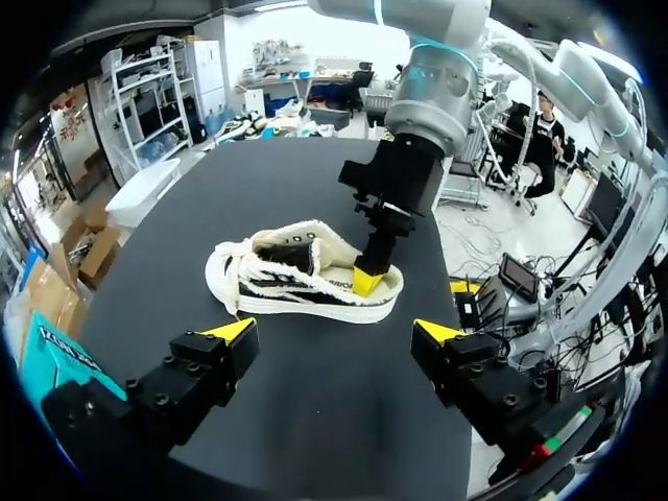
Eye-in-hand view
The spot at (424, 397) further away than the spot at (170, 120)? No.
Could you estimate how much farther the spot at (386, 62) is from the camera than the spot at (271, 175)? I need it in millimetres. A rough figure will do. It's 2513mm farther away.
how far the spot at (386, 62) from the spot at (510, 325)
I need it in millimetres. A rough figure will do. Just about 4466mm.
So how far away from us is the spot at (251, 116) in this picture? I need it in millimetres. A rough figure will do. The camera is 1349mm from the spot at (251, 116).
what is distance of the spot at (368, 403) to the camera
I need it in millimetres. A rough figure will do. It's roughly 196mm from the lens.
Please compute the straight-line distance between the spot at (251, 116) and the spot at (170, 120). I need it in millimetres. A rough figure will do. Estimated: 2186mm.
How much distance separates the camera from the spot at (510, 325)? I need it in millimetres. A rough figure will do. Maybe 762mm.
